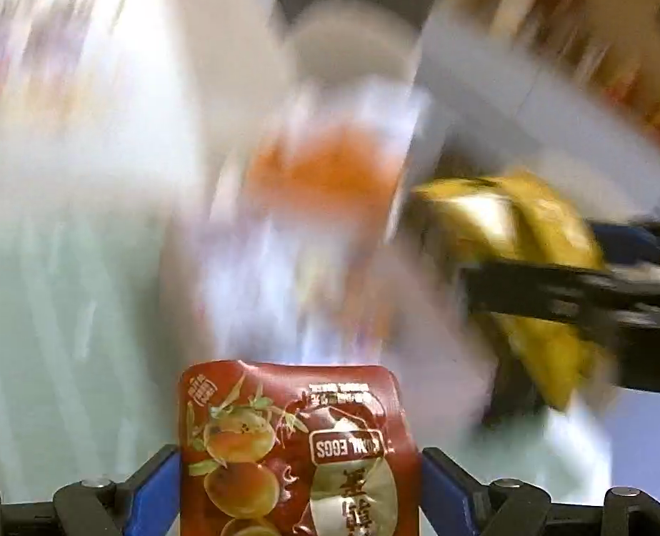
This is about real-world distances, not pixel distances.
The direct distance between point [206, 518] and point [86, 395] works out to 237 millimetres.
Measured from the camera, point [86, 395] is 318 millimetres away.
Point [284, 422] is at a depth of 134 millimetres.
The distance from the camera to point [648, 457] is 952 millimetres.
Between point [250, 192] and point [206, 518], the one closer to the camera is point [206, 518].
